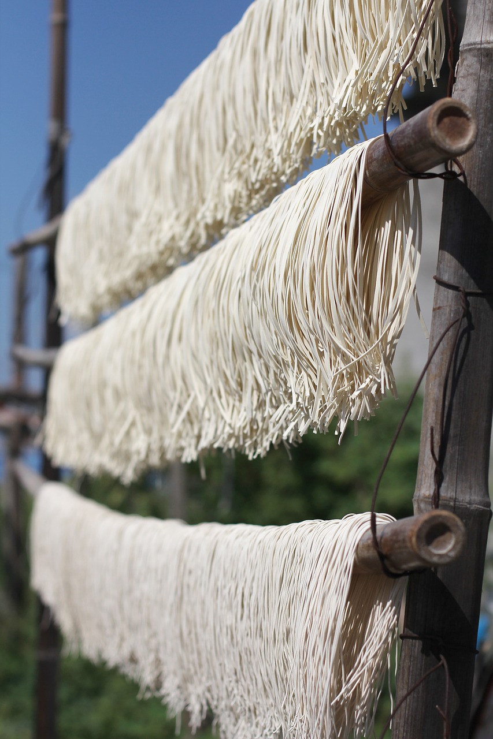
[request] Which is the closer of the two, the bamboo crossbar at (390,536) or the draped noodle bundle at (248,334)?
[reply] The bamboo crossbar
[request] What is the Euclidean distance between the bamboo crossbar at (390,536) and the draped noodle bundle at (248,334)?
[reply] 0.45 metres
